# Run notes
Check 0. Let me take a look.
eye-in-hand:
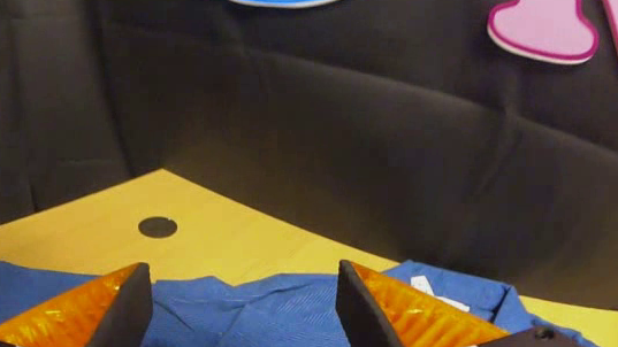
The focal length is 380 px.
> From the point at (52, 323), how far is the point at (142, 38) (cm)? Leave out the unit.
50.9
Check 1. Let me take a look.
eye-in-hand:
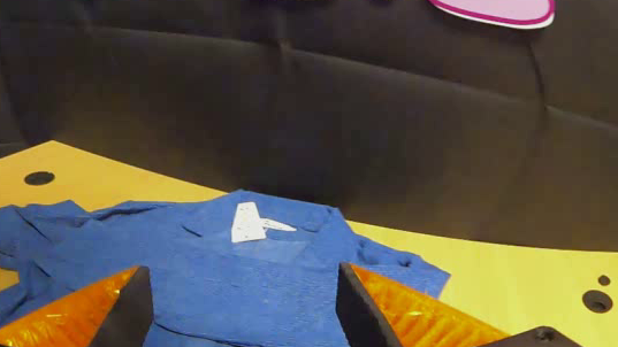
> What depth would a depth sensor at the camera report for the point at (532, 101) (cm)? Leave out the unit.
37.8
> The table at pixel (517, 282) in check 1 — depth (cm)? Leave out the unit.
39.1
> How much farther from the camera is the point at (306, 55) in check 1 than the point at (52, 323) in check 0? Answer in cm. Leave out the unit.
34.2
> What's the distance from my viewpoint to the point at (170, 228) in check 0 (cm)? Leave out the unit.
48.7
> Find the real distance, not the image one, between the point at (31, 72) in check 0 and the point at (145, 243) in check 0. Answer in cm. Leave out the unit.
41.0
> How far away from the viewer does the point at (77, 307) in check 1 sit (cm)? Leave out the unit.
10.2
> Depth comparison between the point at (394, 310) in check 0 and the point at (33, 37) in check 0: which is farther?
point at (33, 37) in check 0
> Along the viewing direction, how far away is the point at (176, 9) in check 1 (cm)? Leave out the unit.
43.5
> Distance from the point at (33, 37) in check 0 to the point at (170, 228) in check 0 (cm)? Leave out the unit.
44.5
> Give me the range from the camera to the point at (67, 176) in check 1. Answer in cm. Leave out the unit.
53.7
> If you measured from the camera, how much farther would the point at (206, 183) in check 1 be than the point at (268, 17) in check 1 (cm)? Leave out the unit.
17.4
